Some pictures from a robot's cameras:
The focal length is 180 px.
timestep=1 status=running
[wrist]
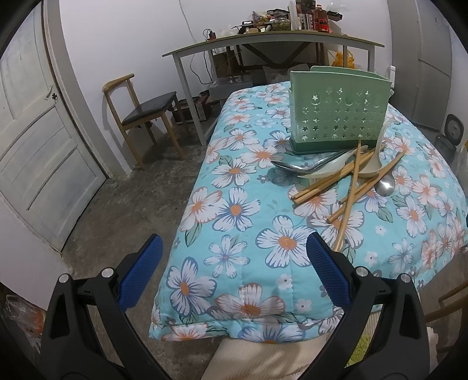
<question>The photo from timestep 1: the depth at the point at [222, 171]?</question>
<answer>28.8 centimetres</answer>
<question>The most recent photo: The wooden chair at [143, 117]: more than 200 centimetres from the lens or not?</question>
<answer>no</answer>
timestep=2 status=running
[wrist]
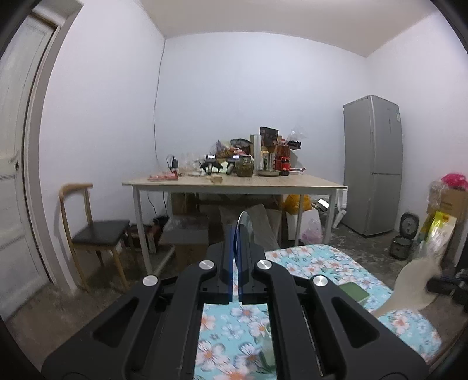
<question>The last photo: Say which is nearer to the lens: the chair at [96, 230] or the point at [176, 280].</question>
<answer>the point at [176, 280]</answer>
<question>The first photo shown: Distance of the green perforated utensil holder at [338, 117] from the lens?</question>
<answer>23.9 centimetres</answer>
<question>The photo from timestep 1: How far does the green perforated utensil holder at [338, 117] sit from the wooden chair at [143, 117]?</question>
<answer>106.6 centimetres</answer>
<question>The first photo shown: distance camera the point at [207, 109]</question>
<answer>164.4 centimetres</answer>
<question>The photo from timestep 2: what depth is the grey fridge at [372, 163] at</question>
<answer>153.8 centimetres</answer>
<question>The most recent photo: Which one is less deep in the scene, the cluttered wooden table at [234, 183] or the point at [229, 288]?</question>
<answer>the point at [229, 288]</answer>
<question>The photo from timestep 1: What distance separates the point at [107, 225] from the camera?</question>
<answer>91.3 centimetres</answer>
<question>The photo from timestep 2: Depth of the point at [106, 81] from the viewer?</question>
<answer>106.2 centimetres</answer>
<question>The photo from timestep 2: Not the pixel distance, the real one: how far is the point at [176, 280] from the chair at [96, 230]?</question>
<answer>119.1 centimetres</answer>
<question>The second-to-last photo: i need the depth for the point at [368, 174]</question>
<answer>20.8 centimetres</answer>
